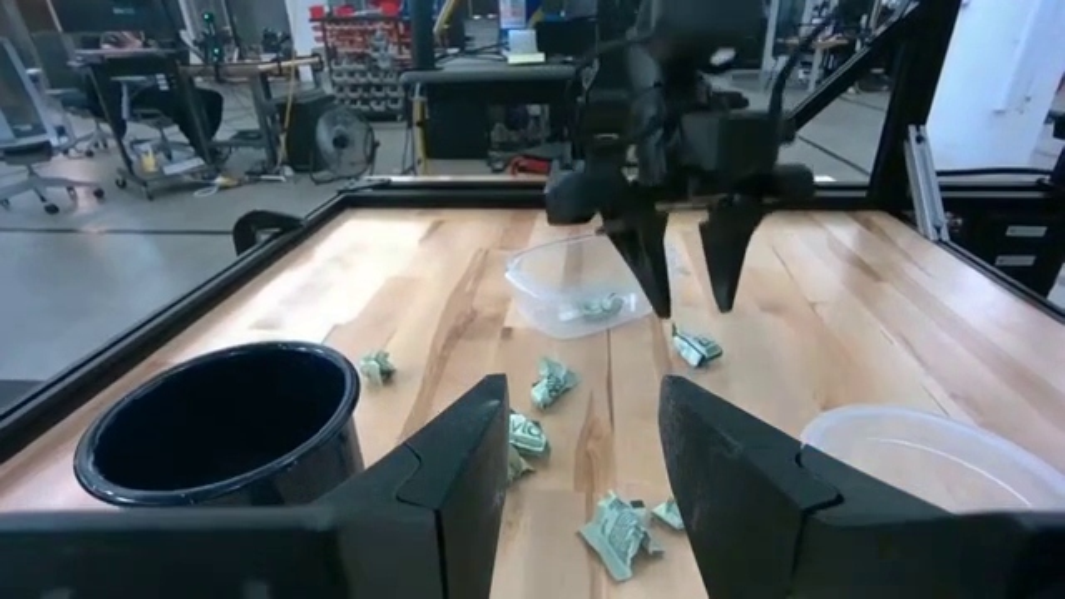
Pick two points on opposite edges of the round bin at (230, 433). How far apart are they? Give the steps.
True size ≈ 10.7 cm
Edges: (89, 426), (351, 423)
Size in pixels = √((351 − 89)² + (426 − 423)²) = 262 px
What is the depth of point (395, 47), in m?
3.746
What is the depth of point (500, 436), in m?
0.088
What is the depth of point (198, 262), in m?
2.600
